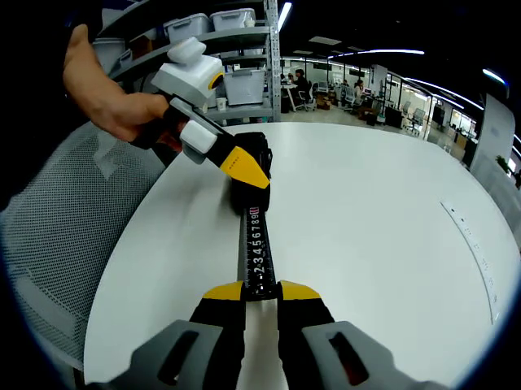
true width of the tape measure at (x=259, y=279)	2.4 cm.
